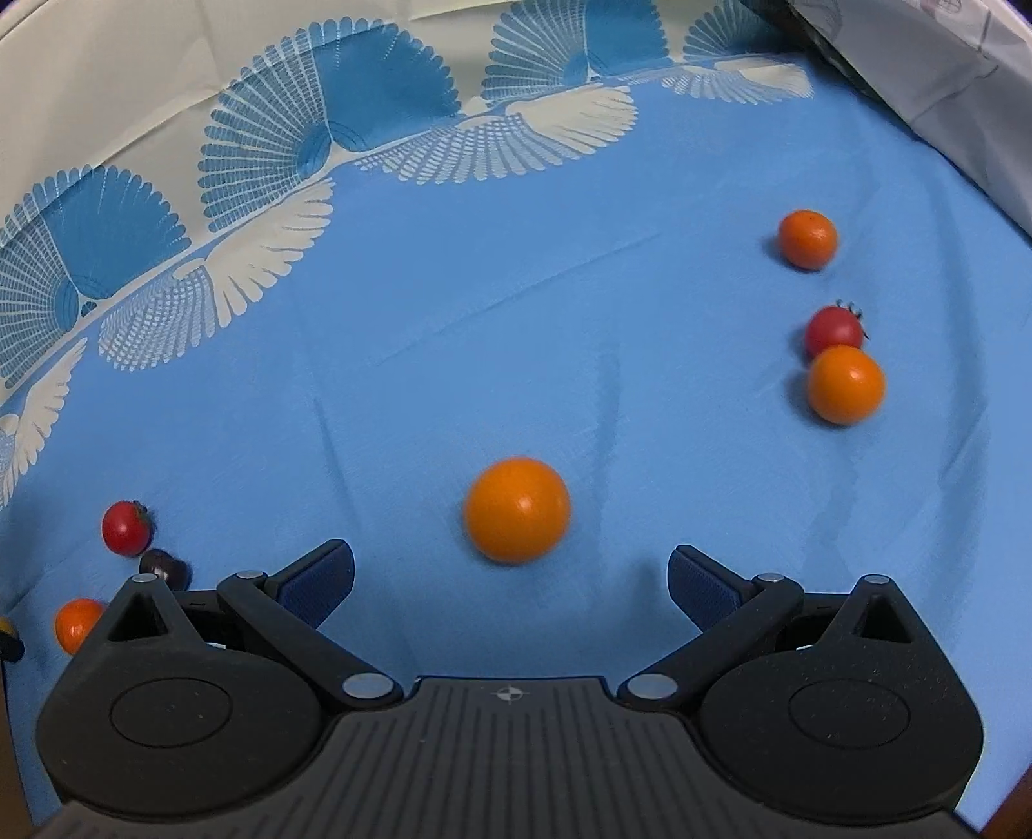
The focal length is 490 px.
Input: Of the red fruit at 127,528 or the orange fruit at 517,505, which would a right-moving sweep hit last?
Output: The orange fruit
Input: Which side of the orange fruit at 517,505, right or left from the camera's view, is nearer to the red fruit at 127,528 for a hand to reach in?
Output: Left
